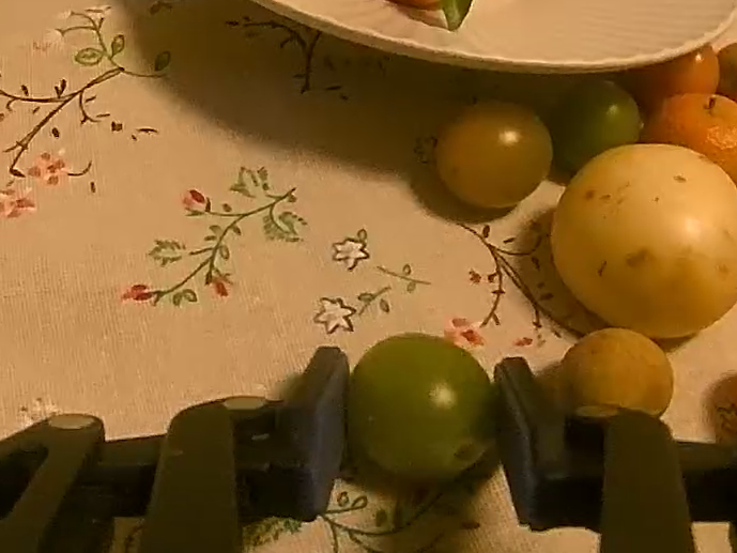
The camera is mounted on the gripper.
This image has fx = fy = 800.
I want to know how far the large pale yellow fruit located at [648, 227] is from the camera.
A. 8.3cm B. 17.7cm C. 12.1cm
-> B
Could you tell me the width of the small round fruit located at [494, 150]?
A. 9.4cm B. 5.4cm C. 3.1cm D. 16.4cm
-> C
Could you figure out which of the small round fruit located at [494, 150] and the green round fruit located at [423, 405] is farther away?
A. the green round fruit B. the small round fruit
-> B
